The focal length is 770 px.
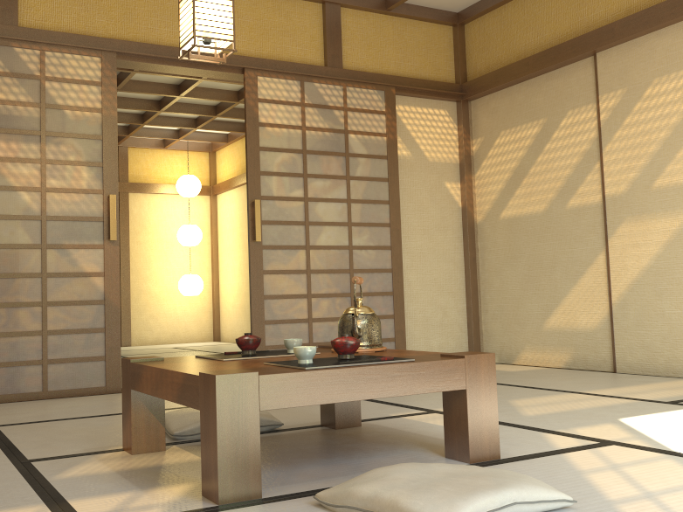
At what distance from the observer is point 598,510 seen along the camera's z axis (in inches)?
77.3

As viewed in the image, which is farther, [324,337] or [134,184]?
[134,184]

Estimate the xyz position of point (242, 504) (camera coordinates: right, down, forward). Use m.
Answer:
(-0.27, 0.67, 2.10)

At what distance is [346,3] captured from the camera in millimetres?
6126

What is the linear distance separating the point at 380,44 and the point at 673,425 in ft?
13.6

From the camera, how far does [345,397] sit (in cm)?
232

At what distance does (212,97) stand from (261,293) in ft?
13.1

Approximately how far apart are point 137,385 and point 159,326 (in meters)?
8.71

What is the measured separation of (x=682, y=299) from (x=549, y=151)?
5.09 ft

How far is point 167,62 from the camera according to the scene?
5.34 m

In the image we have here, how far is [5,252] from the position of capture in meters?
4.69

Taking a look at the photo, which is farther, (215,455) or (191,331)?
(191,331)

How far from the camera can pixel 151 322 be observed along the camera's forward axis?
36.7ft

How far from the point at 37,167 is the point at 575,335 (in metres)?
3.91

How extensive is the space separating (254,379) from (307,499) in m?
0.36

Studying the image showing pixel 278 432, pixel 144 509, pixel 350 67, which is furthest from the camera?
pixel 350 67

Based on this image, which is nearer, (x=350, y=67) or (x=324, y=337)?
(x=324, y=337)

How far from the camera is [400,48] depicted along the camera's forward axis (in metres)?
6.45

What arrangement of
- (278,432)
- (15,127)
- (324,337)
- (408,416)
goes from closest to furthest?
(278,432)
(408,416)
(15,127)
(324,337)

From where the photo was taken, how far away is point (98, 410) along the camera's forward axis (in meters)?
4.13

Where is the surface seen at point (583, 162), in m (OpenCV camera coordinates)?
(1.75, -0.67, 5.65)

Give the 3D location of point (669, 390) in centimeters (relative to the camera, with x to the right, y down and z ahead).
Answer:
(176, 72, 425)

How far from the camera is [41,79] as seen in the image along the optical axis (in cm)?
486
